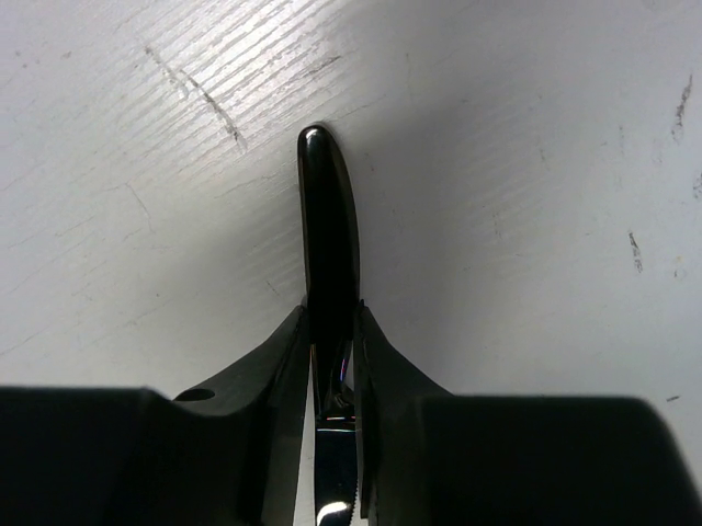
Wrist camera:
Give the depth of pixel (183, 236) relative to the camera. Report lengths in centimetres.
approx. 13.5cm
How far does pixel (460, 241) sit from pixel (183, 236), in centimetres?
approx. 8.6cm
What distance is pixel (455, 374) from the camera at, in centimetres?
approx. 15.7cm
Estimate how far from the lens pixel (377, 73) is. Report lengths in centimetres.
approx. 11.2cm
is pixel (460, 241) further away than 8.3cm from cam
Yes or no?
yes
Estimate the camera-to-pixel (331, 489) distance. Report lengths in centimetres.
approx. 16.8cm
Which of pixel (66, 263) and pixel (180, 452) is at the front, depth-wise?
pixel (180, 452)
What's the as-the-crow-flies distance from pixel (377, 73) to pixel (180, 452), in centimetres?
approx. 10.1cm
